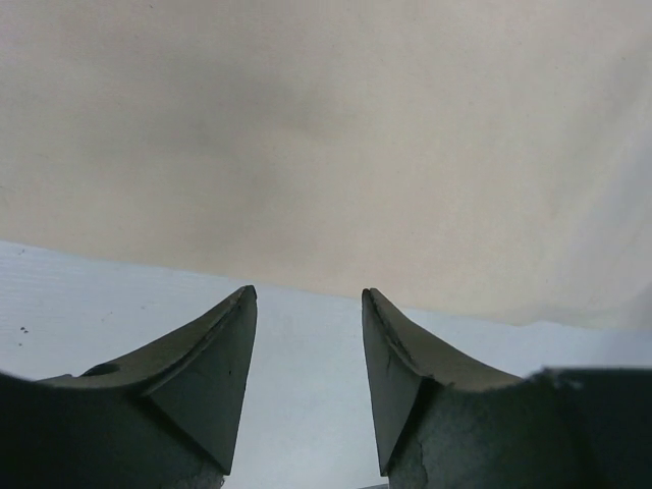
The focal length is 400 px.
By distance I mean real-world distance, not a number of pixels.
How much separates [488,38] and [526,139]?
0.267 ft

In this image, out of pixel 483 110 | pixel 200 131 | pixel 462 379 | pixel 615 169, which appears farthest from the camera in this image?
pixel 615 169

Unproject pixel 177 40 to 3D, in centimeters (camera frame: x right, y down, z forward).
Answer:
(-6.3, -9.0, 17.0)

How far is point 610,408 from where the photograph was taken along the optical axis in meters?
0.031

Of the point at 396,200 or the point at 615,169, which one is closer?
the point at 396,200

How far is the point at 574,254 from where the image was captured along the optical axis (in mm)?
371

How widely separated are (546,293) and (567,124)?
0.590 feet

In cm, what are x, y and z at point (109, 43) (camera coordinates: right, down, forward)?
(-8.8, -8.5, 16.3)

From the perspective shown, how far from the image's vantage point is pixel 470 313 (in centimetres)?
36.2

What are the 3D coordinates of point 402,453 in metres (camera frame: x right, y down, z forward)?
(0.015, 0.039, 0.075)

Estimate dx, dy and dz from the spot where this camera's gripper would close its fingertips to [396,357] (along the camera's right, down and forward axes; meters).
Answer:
(0.020, 0.005, -0.067)

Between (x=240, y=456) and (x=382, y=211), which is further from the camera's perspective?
(x=240, y=456)

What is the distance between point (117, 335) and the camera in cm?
24.0

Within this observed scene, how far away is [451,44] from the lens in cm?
21.4

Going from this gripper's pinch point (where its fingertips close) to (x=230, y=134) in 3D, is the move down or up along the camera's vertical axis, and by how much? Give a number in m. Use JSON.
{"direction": "up", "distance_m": 0.074}

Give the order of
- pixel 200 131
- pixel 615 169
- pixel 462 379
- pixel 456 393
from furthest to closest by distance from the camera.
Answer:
pixel 615 169 → pixel 200 131 → pixel 462 379 → pixel 456 393

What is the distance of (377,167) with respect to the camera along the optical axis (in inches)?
9.49

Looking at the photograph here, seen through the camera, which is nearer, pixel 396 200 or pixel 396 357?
pixel 396 357

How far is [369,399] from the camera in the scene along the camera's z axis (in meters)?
0.381

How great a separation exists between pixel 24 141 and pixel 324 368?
0.251 m

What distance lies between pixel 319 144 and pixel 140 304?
139 millimetres

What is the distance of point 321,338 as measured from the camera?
30.8cm

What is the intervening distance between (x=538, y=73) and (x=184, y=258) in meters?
0.242

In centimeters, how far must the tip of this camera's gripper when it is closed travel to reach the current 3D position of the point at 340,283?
13.6

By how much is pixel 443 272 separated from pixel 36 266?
0.878 feet

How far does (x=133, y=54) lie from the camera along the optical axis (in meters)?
0.168

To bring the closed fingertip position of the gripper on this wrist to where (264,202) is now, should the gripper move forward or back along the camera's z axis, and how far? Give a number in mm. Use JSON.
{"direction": "forward", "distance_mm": 77}
